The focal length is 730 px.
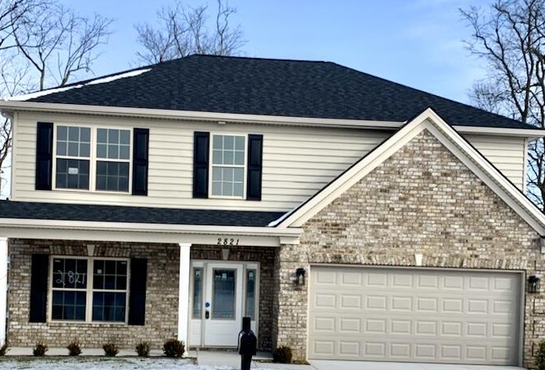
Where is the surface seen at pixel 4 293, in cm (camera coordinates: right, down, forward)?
(-558, 225, 1522)

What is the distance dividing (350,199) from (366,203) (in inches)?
14.7

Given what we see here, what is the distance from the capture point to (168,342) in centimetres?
1545

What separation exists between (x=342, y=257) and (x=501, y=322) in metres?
3.96

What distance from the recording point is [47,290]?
16694mm

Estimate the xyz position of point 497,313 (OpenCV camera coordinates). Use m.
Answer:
(5.08, 2.91, 16.40)

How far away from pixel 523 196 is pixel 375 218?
330 cm

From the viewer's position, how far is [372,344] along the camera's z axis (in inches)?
640

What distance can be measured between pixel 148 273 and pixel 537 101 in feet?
58.3

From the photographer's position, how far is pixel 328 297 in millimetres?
16181

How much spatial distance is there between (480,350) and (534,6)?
1626 centimetres

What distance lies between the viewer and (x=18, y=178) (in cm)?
1674

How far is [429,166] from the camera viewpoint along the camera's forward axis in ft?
52.9

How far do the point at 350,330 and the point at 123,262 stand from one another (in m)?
5.51

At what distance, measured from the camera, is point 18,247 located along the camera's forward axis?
16.8m

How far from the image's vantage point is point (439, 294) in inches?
646

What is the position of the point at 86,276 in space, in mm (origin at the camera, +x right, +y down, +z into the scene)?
(-4339, 2123, 17045)

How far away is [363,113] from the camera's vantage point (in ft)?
58.8
